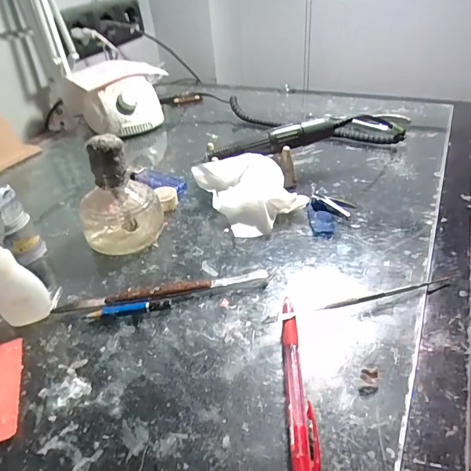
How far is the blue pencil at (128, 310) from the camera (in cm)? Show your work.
Opposite edges: (86, 315), (171, 303)
Real span across the view ~ 6.7 cm
Span in the image = sqrt((171 - 86)**2 + (315 - 303)**2) = 86 px
Focal length ~ 380 px
Distance = focal length * real span / span in the image = 380 * 6.7 / 86 = 29.6 cm
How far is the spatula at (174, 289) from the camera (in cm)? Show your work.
Opposite edges: (55, 308), (268, 276)
Real span across the view ~ 17.5 cm
Span in the image = sqrt((268 - 55)**2 + (308 - 276)**2) = 215 px
Distance = focal length * real span / span in the image = 380 * 17.5 / 215 = 30.9 cm
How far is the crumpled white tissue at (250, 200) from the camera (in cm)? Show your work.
Opposite edges: (214, 158), (269, 233)
Real span across the view ~ 9.6 cm
Span in the image = sqrt((269 - 214)**2 + (233 - 158)**2) = 93 px
Distance = focal length * real span / span in the image = 380 * 9.6 / 93 = 39.2 cm
